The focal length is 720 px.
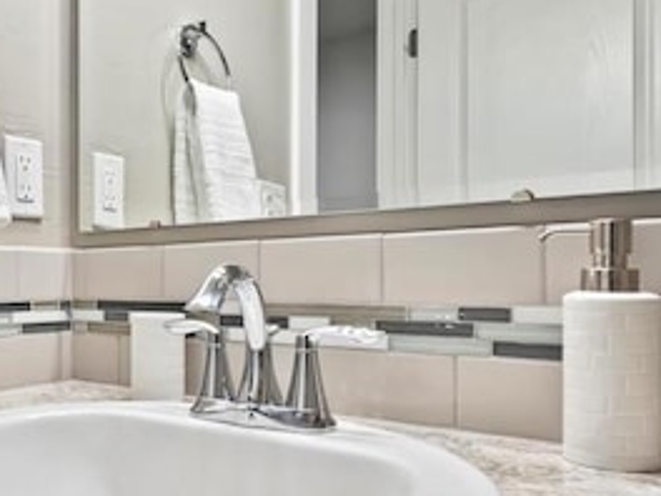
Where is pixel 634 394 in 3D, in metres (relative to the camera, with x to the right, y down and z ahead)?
(0.23, 0.12, 0.65)

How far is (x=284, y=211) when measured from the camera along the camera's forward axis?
36.4 inches

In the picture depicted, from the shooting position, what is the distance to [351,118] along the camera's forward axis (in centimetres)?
89

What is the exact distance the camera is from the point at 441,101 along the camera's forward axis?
2.78 ft

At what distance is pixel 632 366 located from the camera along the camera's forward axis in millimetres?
650

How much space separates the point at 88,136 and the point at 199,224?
0.25 meters

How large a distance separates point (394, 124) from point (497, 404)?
12.8 inches

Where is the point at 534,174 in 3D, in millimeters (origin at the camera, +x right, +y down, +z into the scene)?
(193, -73, 801)

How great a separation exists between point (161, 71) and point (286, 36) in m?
0.21

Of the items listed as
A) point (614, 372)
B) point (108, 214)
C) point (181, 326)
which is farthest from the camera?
point (108, 214)

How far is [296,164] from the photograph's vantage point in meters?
0.92

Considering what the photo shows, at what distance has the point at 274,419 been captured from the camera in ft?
2.38

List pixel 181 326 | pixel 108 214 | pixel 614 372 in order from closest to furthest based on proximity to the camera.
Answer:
pixel 614 372
pixel 181 326
pixel 108 214

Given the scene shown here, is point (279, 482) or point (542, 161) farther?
point (542, 161)

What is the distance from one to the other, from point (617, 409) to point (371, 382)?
250 mm

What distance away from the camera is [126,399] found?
898 mm

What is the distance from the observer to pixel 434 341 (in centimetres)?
80

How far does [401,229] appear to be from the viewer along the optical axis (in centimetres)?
84

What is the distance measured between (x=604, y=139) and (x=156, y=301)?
0.56 m

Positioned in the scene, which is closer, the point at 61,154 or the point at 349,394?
the point at 349,394

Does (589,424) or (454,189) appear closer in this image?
(589,424)

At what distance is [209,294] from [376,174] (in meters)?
0.25

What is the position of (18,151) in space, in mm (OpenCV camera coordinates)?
(-455, -144, 984)
